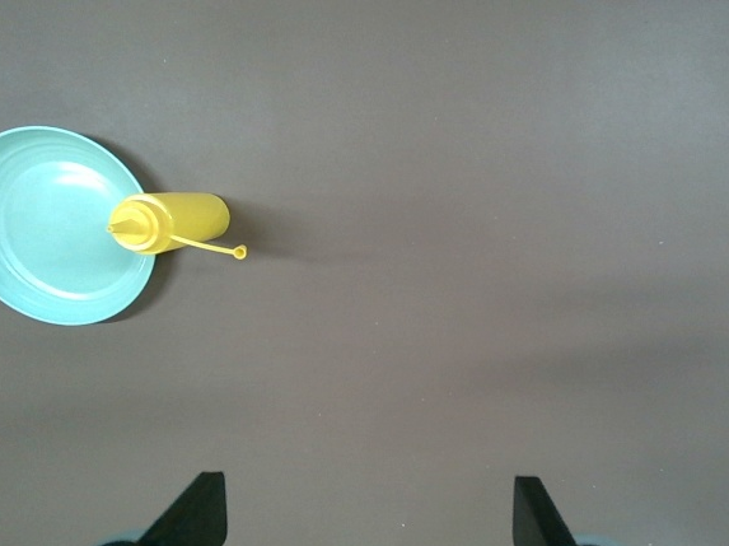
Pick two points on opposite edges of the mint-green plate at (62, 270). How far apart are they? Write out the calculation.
Actual size ≈ 19.3 cm
Edges: (75, 134), (75, 323)
Apparent size = 323 − 134 = 189 px
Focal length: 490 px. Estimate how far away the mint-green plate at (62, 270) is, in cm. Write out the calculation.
Distance from the camera = focal length × actual size ÷ apparent size = 490 × 19.3 ÷ 189 = 50.0 cm
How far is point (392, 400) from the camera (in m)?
0.572
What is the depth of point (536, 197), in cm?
52.0
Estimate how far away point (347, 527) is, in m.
0.612
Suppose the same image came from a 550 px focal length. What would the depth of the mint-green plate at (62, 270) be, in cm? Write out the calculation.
Distance from the camera = focal length × actual size ÷ apparent size = 550 × 19.3 ÷ 189 = 56.2 cm
